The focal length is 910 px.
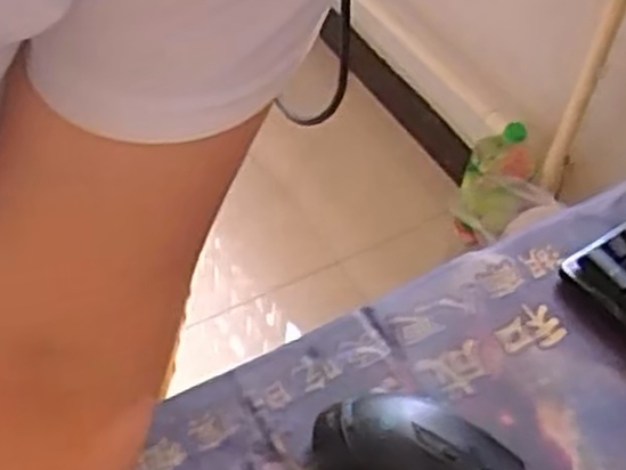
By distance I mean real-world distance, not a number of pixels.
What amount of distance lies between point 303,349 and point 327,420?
2.37 inches

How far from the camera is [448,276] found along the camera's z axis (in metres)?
0.606

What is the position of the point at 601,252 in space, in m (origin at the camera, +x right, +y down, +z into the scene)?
(0.185, 0.011, 0.589)

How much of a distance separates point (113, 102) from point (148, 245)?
0.067 meters

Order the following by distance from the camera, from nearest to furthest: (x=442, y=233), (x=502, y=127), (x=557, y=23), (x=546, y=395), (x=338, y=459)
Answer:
1. (x=338, y=459)
2. (x=546, y=395)
3. (x=557, y=23)
4. (x=502, y=127)
5. (x=442, y=233)

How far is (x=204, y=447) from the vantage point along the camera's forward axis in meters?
0.517

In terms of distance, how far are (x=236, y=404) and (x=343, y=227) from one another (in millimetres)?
1023

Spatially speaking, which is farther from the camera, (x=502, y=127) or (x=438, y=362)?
(x=502, y=127)

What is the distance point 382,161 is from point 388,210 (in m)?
0.096

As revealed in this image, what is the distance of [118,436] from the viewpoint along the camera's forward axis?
328 mm

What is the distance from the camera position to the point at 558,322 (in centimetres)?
58.6

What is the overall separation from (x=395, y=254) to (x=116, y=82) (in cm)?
126.7

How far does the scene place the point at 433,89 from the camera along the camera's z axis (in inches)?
55.66

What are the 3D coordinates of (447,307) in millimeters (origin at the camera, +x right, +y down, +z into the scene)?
(86, 46, 587)

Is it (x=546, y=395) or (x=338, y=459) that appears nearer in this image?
(x=338, y=459)

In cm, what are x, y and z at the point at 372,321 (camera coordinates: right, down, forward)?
(3.7, 5.4, 57.7)

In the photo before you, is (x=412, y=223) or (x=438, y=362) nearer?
(x=438, y=362)

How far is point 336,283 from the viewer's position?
1.493 m

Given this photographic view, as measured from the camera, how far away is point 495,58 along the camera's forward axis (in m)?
1.286

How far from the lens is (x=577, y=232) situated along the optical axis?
62.5cm

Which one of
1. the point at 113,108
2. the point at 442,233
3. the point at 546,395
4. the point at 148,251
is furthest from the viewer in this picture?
the point at 442,233

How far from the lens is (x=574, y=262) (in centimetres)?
59.7

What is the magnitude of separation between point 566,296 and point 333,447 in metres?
0.201
